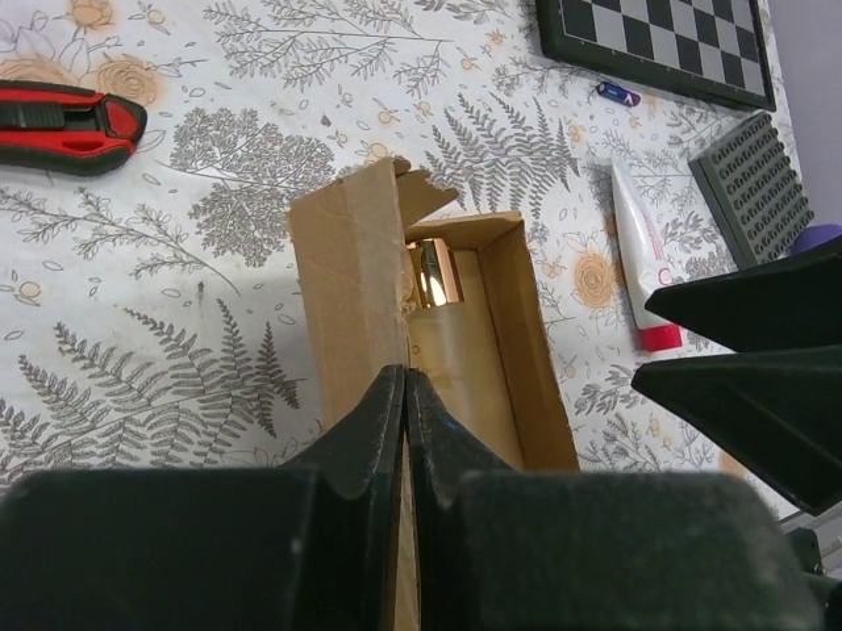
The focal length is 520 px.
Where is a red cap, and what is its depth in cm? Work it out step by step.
Location: (662, 338)
Edge pixels: (644, 342), (681, 334)
Size in the image = sqrt((681 - 644)**2 + (342 - 334)**2) = 38 px
Actual size ~ 2.8 cm
Depth = focal length * actual size / size in the image = 520 * 2.8 / 38 = 38.3 cm
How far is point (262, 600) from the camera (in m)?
0.03
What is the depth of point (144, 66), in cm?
26.6
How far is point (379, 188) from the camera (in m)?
0.16
